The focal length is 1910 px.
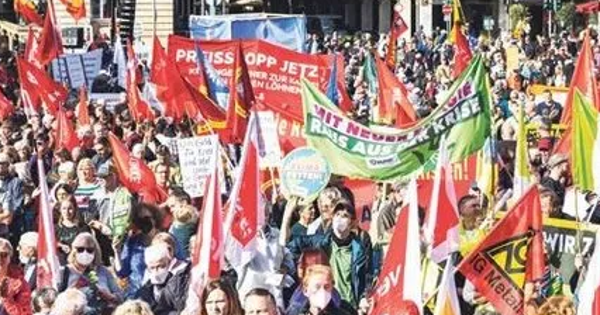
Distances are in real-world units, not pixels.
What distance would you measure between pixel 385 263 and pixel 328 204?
3102 mm

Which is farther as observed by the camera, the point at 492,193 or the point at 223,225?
the point at 492,193

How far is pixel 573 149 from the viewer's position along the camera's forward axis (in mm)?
12968

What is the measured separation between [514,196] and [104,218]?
333cm

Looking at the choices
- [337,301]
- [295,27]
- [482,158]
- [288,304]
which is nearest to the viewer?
[337,301]

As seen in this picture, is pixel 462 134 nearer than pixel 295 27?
Yes

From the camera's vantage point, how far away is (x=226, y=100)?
76.5ft

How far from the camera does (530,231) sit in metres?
10.7

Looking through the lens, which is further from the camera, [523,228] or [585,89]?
[585,89]

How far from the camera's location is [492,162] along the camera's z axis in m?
16.3

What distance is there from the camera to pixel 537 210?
1084cm

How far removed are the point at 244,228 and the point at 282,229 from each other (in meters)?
1.70

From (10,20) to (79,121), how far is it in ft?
66.1

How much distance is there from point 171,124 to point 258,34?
841cm

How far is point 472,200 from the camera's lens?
45.3 feet

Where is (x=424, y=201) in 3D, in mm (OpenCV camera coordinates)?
(904, 322, 13873)

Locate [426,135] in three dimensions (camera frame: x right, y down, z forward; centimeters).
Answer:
(92, -16, 1392)

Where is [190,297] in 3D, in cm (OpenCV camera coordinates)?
(-60, 77, 1047)

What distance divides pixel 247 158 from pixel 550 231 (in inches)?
80.9

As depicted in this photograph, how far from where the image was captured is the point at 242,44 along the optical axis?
19008 millimetres

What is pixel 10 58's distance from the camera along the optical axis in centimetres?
3750

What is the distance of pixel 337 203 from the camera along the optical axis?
12.7 meters

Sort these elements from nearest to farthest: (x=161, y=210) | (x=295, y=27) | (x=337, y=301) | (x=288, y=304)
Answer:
1. (x=337, y=301)
2. (x=288, y=304)
3. (x=161, y=210)
4. (x=295, y=27)
